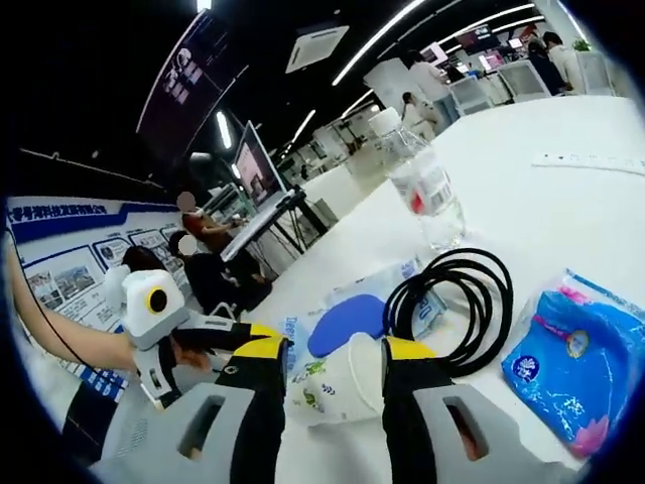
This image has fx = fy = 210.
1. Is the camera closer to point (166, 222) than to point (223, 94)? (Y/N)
N
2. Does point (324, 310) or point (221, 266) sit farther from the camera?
point (221, 266)
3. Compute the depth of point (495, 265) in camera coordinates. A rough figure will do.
17cm
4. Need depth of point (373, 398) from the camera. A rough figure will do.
11cm
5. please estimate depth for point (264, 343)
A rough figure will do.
9cm
